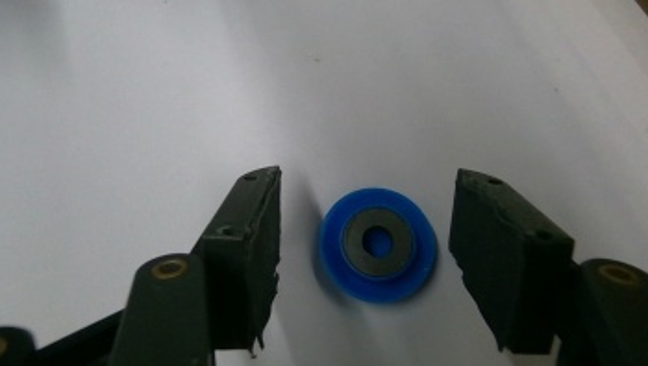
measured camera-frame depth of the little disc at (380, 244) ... 0.105 m
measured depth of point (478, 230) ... 0.079 m
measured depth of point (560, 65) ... 0.130 m
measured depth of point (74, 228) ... 0.112 m
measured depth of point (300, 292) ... 0.106 m
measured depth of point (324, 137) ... 0.121 m
